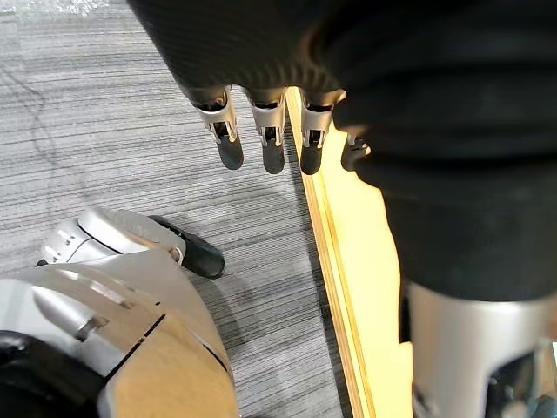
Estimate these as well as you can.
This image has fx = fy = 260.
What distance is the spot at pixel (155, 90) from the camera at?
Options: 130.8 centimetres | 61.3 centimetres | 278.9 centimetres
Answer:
61.3 centimetres
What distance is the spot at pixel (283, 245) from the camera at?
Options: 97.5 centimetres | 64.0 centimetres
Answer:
64.0 centimetres
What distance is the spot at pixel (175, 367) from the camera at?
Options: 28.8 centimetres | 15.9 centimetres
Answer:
15.9 centimetres
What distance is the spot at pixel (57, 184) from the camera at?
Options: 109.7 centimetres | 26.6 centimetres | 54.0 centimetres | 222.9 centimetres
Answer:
54.0 centimetres
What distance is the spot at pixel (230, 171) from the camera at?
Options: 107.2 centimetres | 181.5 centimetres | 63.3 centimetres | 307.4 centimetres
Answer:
63.3 centimetres
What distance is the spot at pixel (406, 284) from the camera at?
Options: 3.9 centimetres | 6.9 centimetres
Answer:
6.9 centimetres
